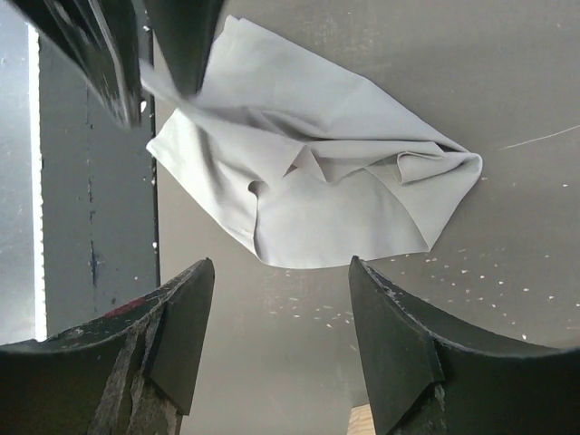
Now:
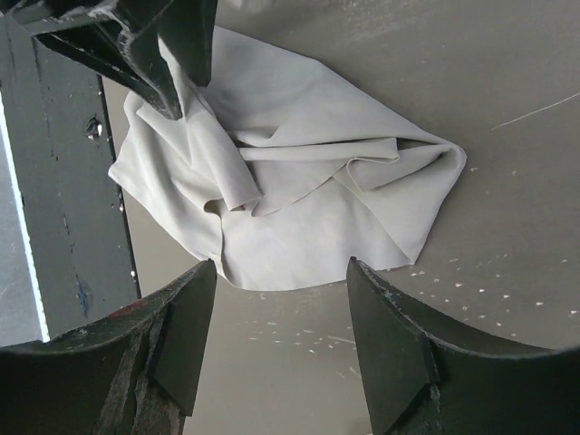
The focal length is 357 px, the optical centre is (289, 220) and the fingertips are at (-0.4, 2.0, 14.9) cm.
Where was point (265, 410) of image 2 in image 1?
[276, 383]
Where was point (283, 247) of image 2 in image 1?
[314, 229]
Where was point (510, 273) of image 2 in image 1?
[505, 263]
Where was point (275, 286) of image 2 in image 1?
[301, 264]
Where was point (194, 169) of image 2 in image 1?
[237, 151]
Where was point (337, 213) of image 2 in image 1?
[368, 202]
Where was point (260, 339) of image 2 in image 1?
[280, 313]
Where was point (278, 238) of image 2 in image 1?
[311, 221]
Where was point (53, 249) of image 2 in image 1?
[69, 215]
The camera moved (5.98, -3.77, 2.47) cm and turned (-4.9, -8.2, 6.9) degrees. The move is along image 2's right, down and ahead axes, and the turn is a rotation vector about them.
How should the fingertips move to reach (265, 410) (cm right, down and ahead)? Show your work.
Same point in image 1: (276, 383)
Lens distortion: small
Corrected for the turn = (276, 383) rotated by (4.9, 8.2, -6.9) degrees = (344, 346)
Disparity in x = 344 - 265 = 79 px
Pixels from centre = 344 - 289 = 55 px
Depth = (focal length · move right - pixels from centre · move ahead) / disparity = (357 · 5.98 - 55 · 2.47) / 79 = (2134.86 - 135.85) / 79 = 1999.01 / 79 = 25.3 cm
Right of the camera ≈ -1.7 cm
Down from the camera ≈ 13.7 cm
Offset = (right, down, depth) - fingertips = (-1.7, 13.7, 25.3) - (-0.4, 2.0, 14.9) = (-1.3, 11.7, 10.4) cm
Between the fingers? no
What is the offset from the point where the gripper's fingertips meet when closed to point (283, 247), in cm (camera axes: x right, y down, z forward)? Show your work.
Same point in image 1: (314, 229)
Lens distortion: small
Corrected for the turn = (314, 229) rotated by (4.9, 8.2, -6.9) degrees = (365, 192)
Disparity in x = 365 - 283 = 82 px
Pixels from centre = 365 - 289 = 76 px
Depth = (focal length · move right - pixels from centre · move ahead) / disparity = (357 · 5.98 - 76 · 2.47) / 82 = (2134.86 - 187.72) / 82 = 1947.14 / 82 = 23.7 cm
Right of the camera = (x - centre x) · depth / focal length = (283 - 289) · 23.7 / 357 = -0.4 cm
Down from the camera = (y - centre y) · depth / focal length = (247 - 220) · 23.7 / 357 = 1.8 cm
Offset = (right, down, depth) - fingertips = (-0.4, 1.8, 23.7) - (-0.4, 2.0, 14.9) = (0.0, -0.2, 8.8) cm
Between the fingers? no
